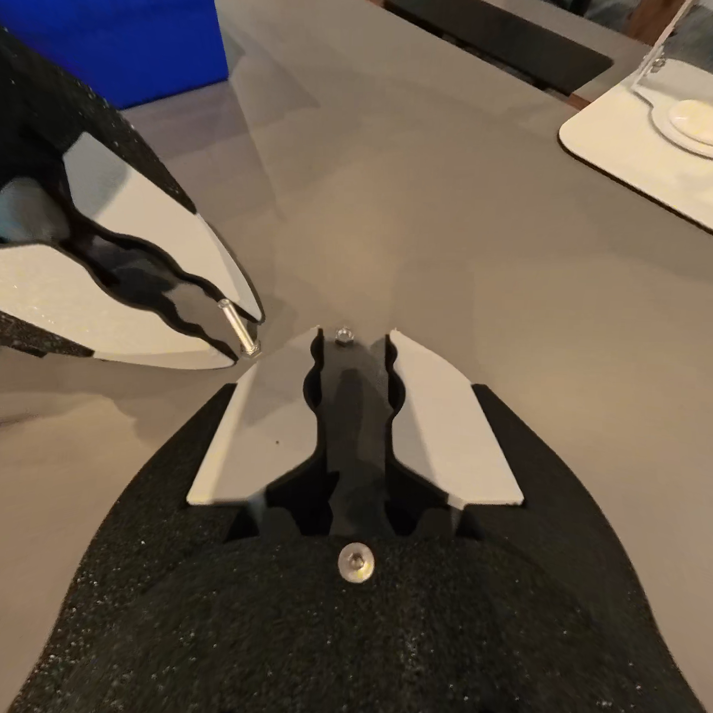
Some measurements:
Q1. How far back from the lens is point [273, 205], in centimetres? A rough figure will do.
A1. 21 centimetres

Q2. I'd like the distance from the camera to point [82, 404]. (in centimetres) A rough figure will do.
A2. 15 centimetres

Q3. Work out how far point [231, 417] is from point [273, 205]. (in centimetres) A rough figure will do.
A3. 18 centimetres

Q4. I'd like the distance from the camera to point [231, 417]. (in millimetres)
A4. 81 millimetres

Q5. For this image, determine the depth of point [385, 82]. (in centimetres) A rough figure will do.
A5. 28 centimetres

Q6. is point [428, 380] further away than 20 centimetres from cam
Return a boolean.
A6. false

